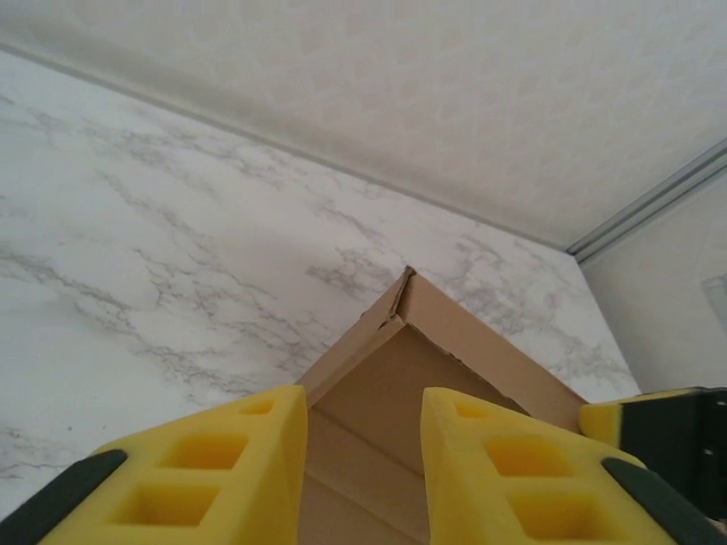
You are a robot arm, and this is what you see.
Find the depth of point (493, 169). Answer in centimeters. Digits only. 64.7
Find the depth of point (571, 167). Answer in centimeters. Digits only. 66.6
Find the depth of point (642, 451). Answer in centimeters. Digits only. 23.2
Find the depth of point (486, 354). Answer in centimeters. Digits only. 25.8
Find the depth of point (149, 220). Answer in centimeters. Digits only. 37.4
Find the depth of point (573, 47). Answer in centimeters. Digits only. 49.4
